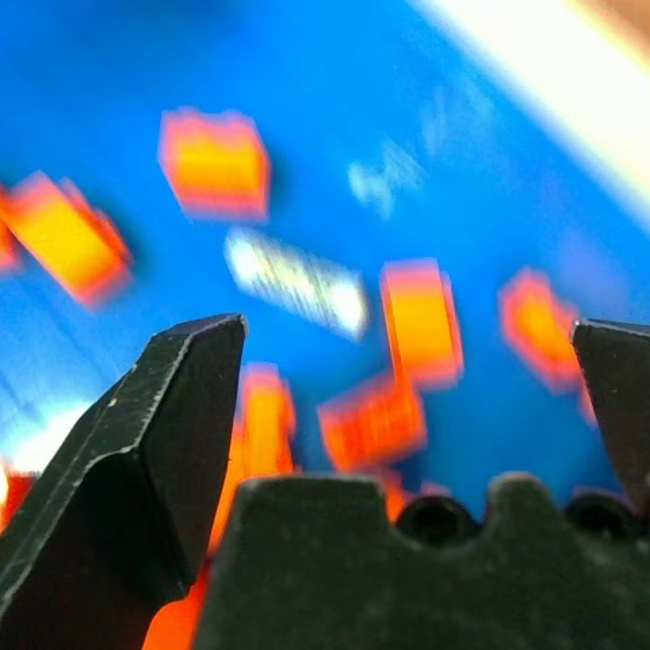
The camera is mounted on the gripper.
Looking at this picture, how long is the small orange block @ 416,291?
approximately 1.8in

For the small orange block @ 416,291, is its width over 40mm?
nope

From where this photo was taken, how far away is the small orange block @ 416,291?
approximately 7.5in

